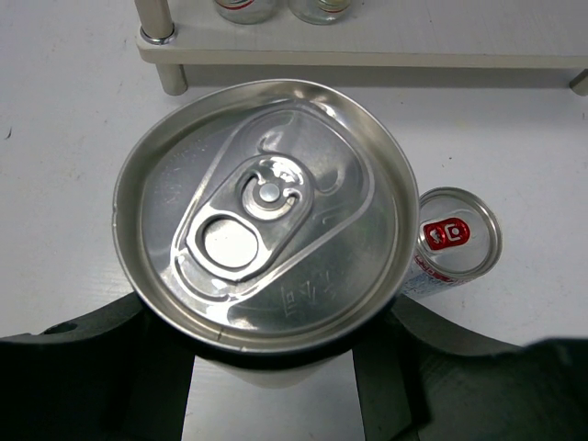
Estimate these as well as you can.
> I need the width of the can at x=266, y=215.
8.6 centimeters.
> how far away is the bottle at x=310, y=16 from the can at x=266, y=215
27.7 centimeters.
> farther from camera: the bottle at x=310, y=16 or the can at x=266, y=215?
The bottle.
